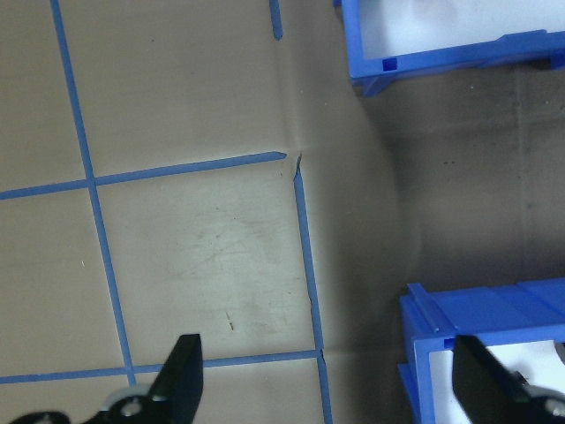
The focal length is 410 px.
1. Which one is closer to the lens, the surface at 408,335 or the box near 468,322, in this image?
The box near 468,322.
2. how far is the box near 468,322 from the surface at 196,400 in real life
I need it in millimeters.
295mm.
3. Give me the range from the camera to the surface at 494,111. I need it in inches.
16.8in.
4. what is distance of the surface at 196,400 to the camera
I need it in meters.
0.133m.
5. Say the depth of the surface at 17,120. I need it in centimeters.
47.6cm.
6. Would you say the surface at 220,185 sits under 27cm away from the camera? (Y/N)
N.
